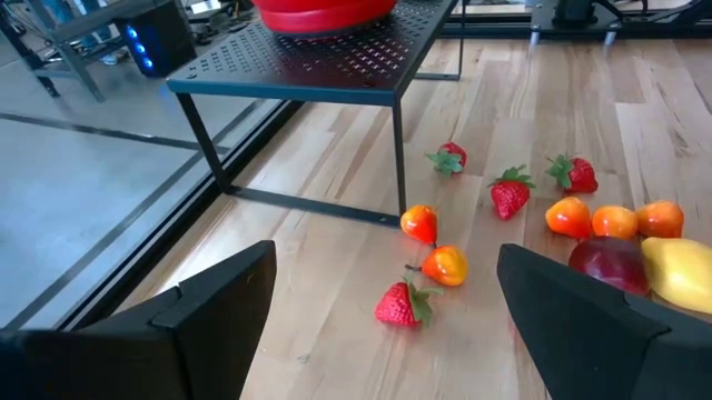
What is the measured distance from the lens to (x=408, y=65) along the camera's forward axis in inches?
10.97

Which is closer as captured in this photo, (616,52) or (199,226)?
(199,226)

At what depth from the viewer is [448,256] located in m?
0.275

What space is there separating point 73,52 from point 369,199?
10.911ft

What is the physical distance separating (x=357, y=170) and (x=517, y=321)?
0.326 meters

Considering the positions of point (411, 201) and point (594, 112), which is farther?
point (594, 112)

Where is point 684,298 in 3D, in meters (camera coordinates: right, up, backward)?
(0.212, -0.062, -0.231)

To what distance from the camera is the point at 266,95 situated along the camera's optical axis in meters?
0.293

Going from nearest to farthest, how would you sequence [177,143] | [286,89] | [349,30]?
[286,89], [349,30], [177,143]

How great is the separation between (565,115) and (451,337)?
329 mm

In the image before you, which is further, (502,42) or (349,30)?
(502,42)

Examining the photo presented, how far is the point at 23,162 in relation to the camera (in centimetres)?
224.8

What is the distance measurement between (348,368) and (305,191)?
0.655ft

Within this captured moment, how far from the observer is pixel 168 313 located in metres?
0.064

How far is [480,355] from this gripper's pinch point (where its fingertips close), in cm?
17.4

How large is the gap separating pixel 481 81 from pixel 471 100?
2.27 inches

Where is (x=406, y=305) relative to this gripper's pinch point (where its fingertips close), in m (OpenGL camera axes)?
(0.024, -0.052, -0.143)

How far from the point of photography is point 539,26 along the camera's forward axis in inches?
23.16

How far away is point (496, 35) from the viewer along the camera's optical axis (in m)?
0.631

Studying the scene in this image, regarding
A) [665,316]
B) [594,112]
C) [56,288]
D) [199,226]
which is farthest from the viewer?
[56,288]

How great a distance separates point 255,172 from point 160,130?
2.260m

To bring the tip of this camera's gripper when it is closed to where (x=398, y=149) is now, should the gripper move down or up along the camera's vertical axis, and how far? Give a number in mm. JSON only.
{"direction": "up", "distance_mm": 61}

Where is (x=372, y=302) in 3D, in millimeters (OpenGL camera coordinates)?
(11, -79, -284)

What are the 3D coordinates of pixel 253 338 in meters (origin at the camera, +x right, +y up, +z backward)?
(-0.026, -0.034, -0.089)

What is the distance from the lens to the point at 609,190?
1.104 ft

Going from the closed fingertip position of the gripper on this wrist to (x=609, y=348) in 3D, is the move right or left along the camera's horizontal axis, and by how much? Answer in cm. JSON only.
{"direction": "right", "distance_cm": 3.7}

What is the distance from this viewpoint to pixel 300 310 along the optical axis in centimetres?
28.8
